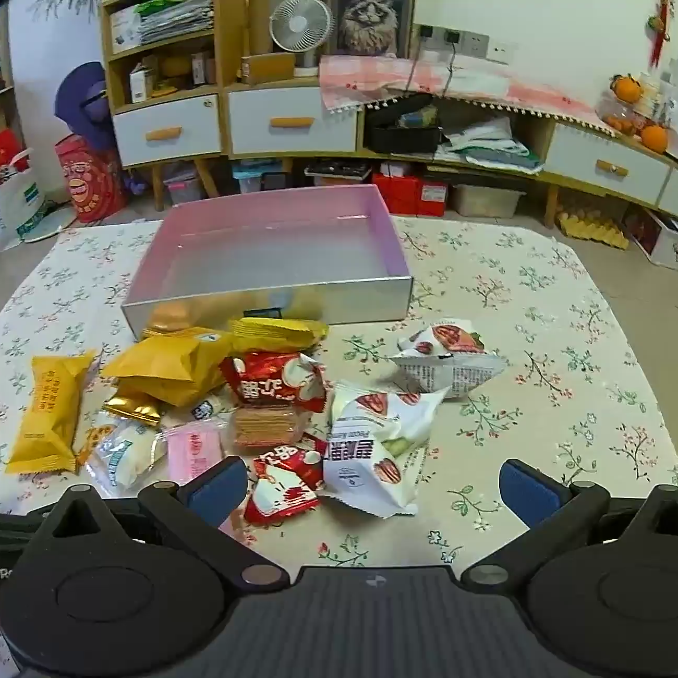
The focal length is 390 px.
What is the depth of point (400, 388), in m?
0.292
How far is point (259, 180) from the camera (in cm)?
102.6
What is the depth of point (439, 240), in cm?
43.8
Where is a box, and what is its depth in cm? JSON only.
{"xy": [293, 253], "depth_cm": 40.0}
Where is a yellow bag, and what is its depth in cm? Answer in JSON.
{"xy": [174, 368], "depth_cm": 20.4}
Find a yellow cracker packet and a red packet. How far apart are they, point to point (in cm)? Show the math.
Yellow cracker packet: pixel (255, 335), depth ≈ 24.2 cm
Red packet: pixel (258, 377), depth ≈ 23.7 cm
Offset across the image ≈ 2.7 cm
Depth offset = 24.2 - 23.7 = 0.5 cm
Distance = √(offset across the image² + depth offset²) = √(2.7² + 0.5²) = 2.7 cm
